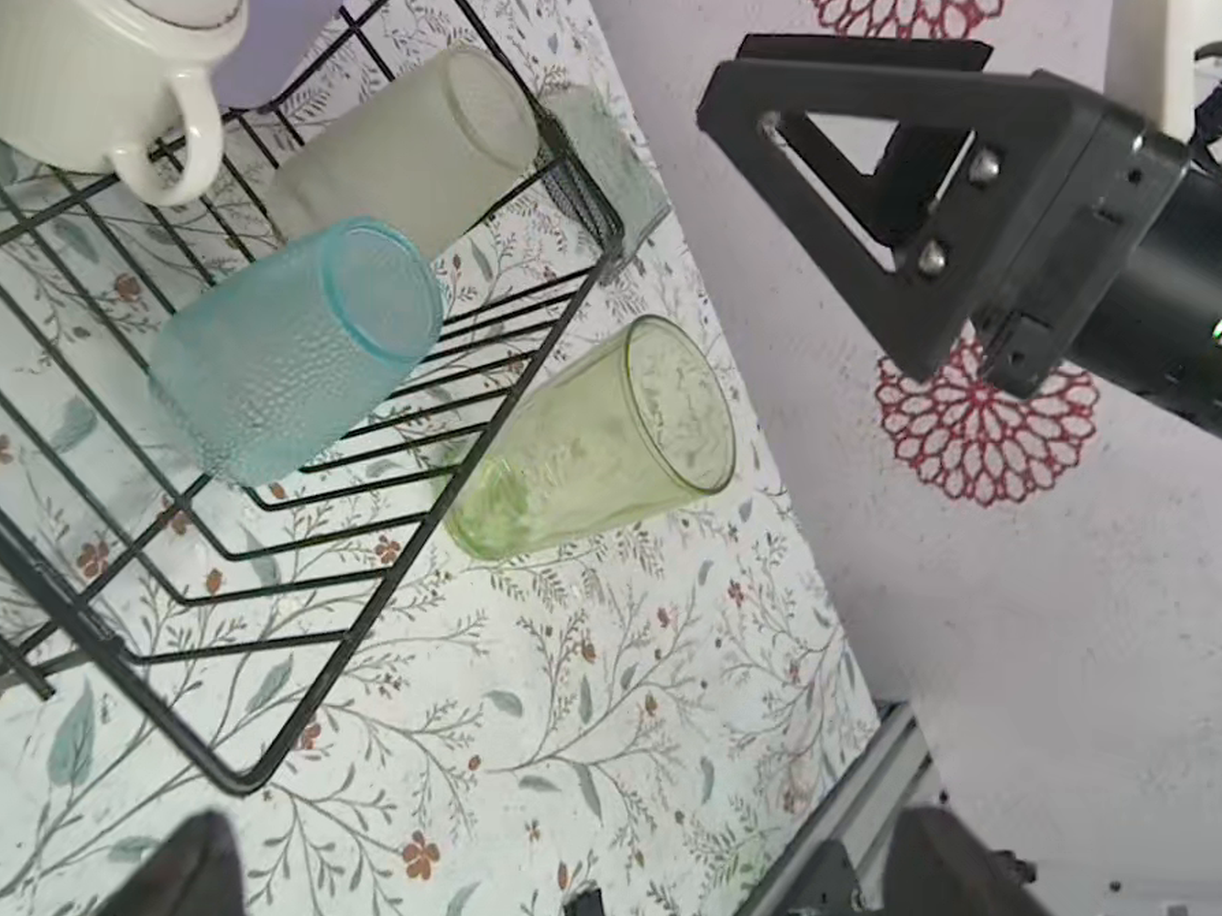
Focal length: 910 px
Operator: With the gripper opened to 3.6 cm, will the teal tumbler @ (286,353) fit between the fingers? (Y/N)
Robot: N
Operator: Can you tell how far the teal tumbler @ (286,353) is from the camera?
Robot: about 0.318 m
